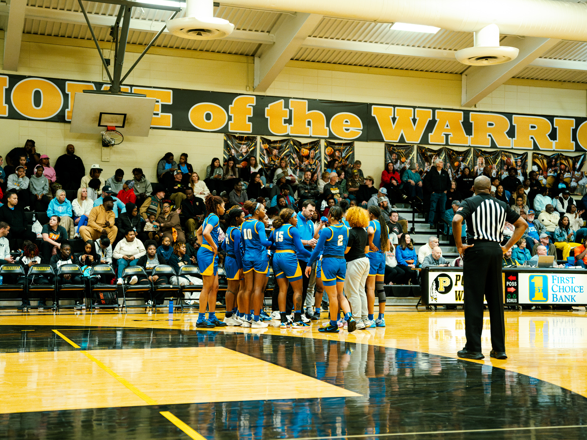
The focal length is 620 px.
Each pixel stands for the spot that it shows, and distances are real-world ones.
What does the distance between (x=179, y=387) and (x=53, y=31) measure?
14.8 m

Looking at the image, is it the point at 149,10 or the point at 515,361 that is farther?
the point at 149,10

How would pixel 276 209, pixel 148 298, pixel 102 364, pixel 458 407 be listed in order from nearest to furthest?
1. pixel 458 407
2. pixel 102 364
3. pixel 276 209
4. pixel 148 298

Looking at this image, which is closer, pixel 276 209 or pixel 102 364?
pixel 102 364

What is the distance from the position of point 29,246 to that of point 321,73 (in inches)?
421

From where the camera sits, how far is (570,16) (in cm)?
1443

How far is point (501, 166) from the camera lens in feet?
67.2

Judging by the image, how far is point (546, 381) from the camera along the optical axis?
475 centimetres

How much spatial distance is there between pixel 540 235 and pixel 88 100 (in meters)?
12.5

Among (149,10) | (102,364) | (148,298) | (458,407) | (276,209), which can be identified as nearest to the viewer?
(458,407)

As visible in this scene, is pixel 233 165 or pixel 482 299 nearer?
pixel 482 299

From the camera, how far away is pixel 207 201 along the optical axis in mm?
8392

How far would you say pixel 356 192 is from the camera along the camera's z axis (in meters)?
17.8

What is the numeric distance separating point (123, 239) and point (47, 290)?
223 centimetres

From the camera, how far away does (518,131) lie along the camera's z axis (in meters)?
20.9

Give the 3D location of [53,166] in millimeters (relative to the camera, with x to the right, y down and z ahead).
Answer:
(-6435, -1423, 16528)

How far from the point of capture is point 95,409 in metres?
3.63

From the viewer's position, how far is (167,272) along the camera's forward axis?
1217 centimetres

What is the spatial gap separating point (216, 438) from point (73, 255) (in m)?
10.5

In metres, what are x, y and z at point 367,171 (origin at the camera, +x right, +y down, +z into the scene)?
(2.35, -1.54, 19.51)

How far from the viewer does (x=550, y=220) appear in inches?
734

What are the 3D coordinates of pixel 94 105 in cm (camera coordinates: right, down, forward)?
(-479, -274, 1480)

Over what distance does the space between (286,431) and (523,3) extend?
13346 mm
